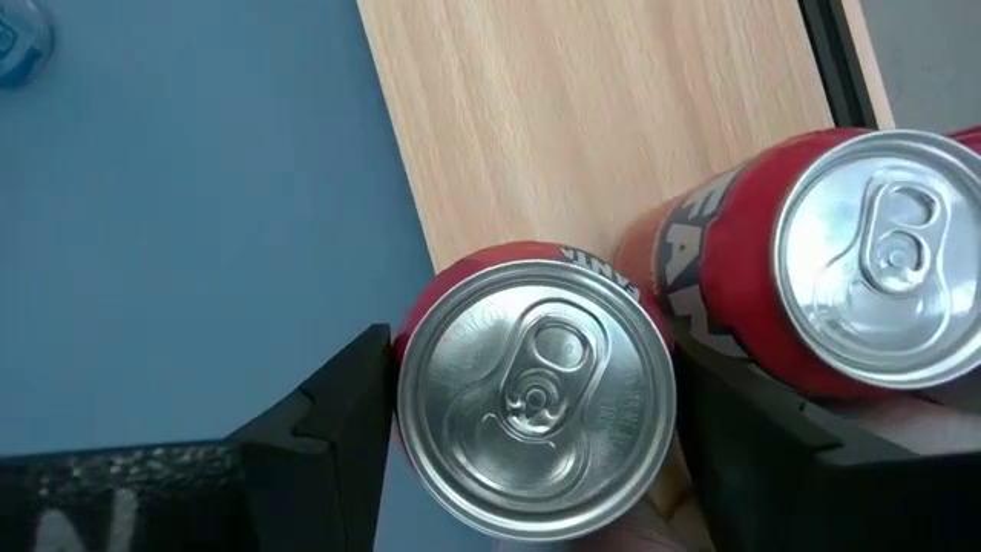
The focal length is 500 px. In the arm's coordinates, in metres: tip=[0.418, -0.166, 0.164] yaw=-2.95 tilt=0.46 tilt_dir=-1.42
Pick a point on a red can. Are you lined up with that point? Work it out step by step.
Red can: pixel (535, 402)
Going straight down, the gripper lands at: (541, 363)
Offset right in the image ≈ -0.003 m
Offset up in the image ≈ -0.006 m
Image right, in the arm's axes = (cos(yaw), sin(yaw)) = (cos(-2.95), sin(-2.95)) = (-0.982, -0.190)
Image up, in the arm's axes = (-sin(yaw), cos(yaw)) = (0.190, -0.982)
Move = offset right × image right + offset up × image up = -0.003 × (-0.982, -0.190) + (-0.006) × (0.190, -0.982) = (0.002, 0.006) m
New position = tip + move = (0.418, -0.166) + (0.002, 0.006) = (0.420, -0.160) m
Length of the move = √(0.002² + 0.006²) = 0.006 m
Lined up (within 0.02 m)? 0.006 < 0.02, so yes
